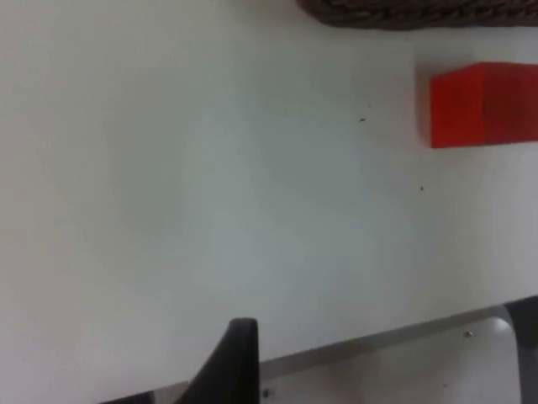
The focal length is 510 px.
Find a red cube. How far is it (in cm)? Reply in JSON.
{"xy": [483, 104], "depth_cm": 31.7}
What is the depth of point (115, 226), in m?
0.293
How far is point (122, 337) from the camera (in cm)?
29.6
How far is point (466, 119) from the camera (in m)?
0.328
